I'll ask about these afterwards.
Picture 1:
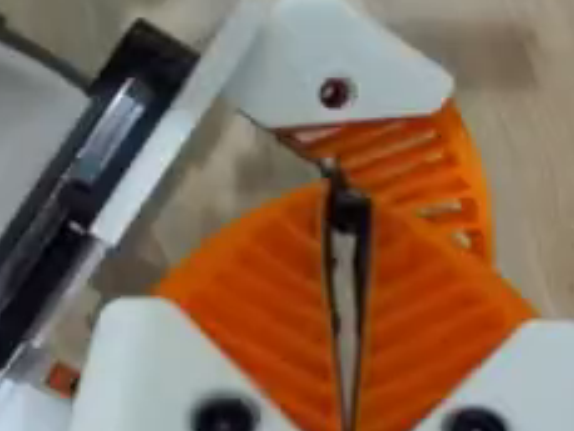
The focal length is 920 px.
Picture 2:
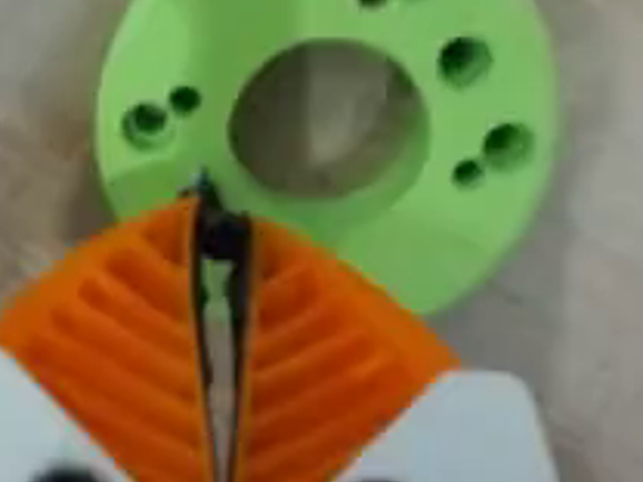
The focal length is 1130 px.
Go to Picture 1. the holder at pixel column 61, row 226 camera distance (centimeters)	24
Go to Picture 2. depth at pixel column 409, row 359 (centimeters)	17
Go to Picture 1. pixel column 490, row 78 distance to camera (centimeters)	42
